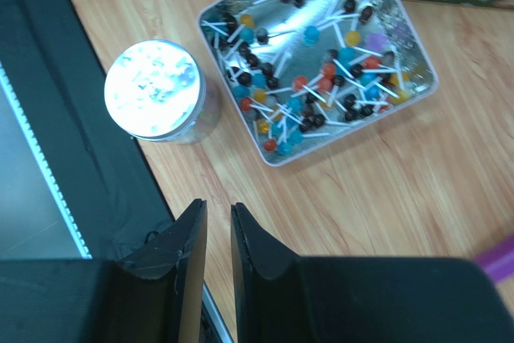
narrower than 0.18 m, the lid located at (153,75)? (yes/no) Yes.
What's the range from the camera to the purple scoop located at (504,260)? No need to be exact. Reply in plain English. 0.29 m from the camera.
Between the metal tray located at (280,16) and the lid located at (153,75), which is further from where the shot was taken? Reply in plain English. The metal tray is the farther one.
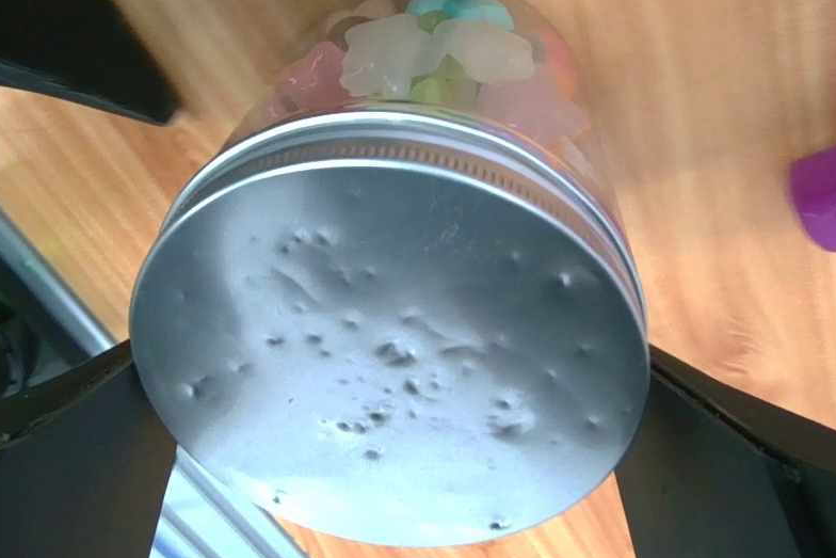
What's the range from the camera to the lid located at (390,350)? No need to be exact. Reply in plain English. 0.11 m from the camera.
